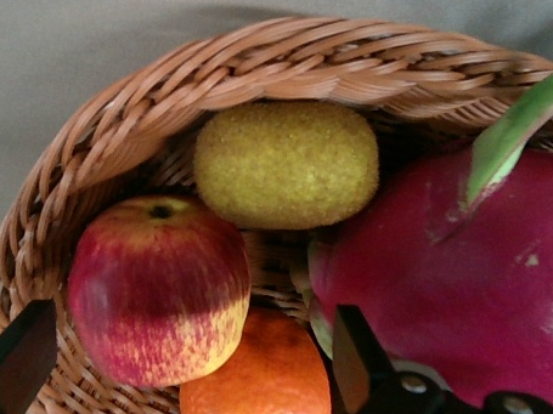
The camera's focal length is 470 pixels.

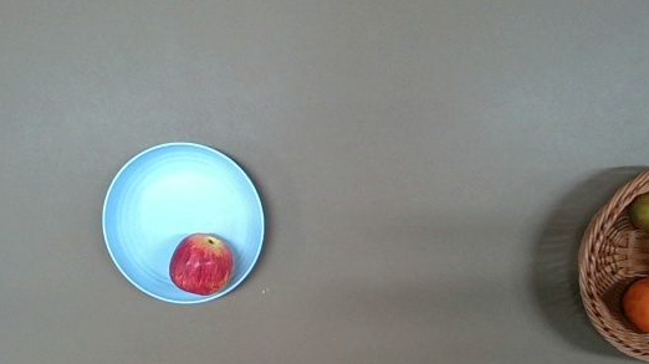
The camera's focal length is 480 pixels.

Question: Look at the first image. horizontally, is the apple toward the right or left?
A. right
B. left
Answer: B

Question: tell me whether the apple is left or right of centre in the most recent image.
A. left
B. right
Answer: A

